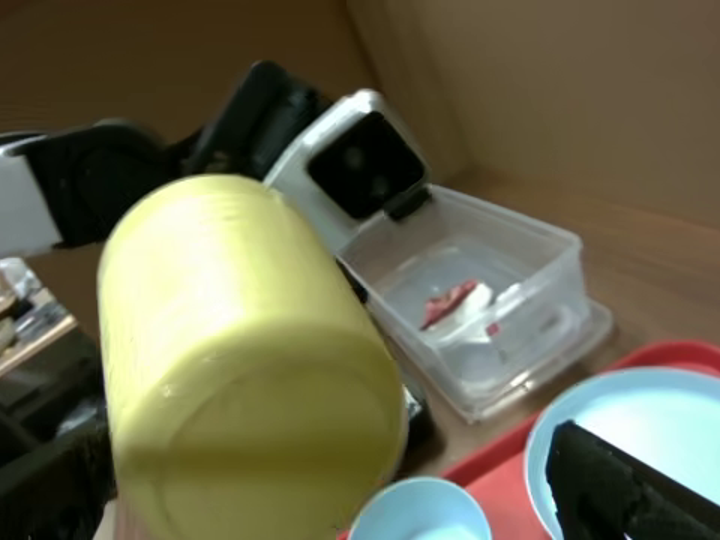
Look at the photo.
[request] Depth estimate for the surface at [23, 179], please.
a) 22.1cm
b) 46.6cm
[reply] a)
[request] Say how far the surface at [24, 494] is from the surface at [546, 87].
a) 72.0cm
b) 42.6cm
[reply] a)
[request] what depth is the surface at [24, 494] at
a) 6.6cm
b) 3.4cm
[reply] a)
